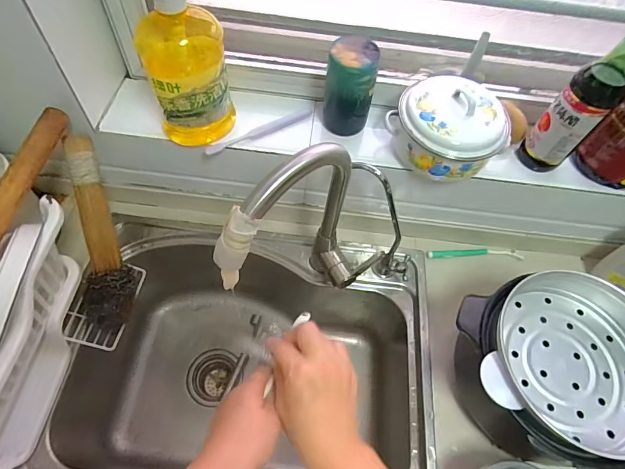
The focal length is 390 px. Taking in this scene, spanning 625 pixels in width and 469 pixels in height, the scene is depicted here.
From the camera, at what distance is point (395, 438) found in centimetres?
69.7

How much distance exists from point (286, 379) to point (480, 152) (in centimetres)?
41.0

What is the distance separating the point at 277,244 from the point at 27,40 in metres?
0.468

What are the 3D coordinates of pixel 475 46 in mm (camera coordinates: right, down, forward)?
(249, -287, 602)

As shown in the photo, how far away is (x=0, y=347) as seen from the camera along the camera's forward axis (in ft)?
1.490

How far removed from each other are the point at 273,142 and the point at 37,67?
348 millimetres

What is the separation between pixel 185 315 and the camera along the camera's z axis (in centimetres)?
84.9

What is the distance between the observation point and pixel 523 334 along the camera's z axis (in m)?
0.564

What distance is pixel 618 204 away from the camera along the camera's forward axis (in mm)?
698

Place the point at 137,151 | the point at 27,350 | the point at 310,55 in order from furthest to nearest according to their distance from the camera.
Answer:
the point at 137,151 > the point at 310,55 > the point at 27,350

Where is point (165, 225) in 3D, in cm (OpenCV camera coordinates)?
(-27.4, -1.7, 73.6)

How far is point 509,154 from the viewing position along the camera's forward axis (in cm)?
66.6

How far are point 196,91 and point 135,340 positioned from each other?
52.5cm

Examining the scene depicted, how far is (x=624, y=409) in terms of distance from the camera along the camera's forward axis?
52.0 cm

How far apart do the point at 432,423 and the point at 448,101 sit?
0.469m

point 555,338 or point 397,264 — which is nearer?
point 555,338

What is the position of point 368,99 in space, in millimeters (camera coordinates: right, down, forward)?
(85, -203, 595)

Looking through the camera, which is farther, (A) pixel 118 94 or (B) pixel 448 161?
(A) pixel 118 94

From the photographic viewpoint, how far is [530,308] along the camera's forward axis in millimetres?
588

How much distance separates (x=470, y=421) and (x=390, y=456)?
0.608ft

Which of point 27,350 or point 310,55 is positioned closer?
point 27,350

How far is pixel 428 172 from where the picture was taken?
58.5cm

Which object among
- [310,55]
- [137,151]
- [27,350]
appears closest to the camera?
[27,350]
